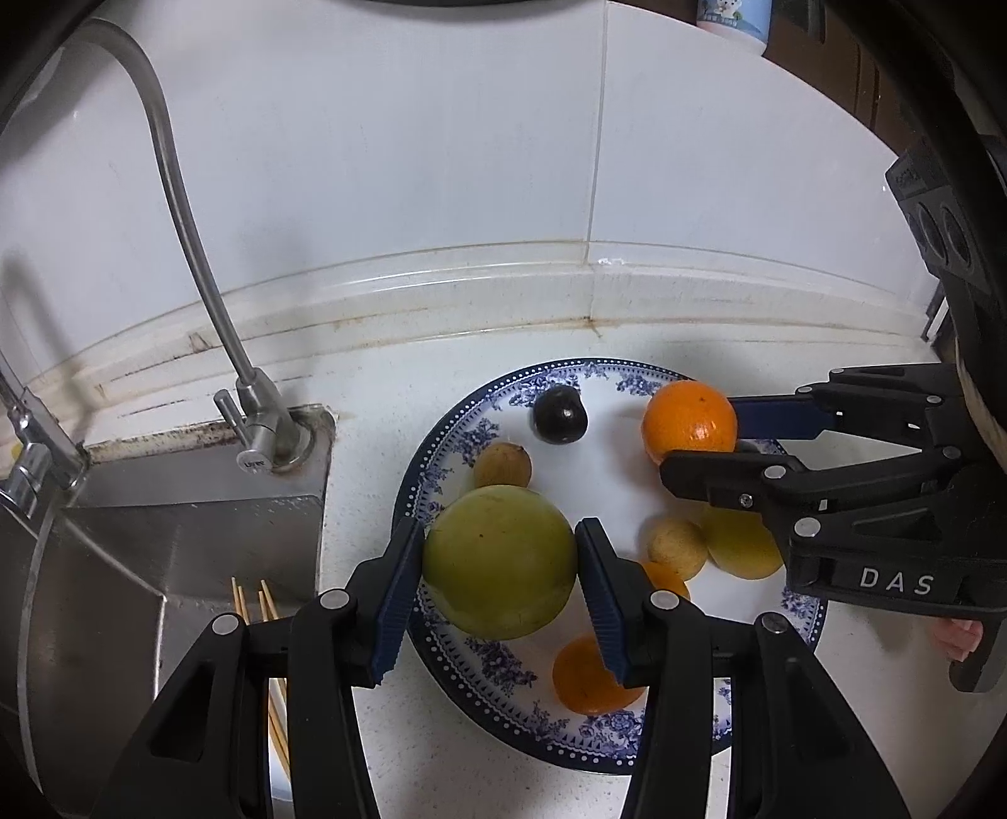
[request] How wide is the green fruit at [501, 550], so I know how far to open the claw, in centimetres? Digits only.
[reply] 4.3
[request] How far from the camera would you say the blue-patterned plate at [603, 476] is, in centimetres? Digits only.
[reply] 18.7
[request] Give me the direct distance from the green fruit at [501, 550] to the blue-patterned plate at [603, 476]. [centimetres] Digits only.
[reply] 10.6
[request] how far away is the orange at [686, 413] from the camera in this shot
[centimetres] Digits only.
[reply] 13.1
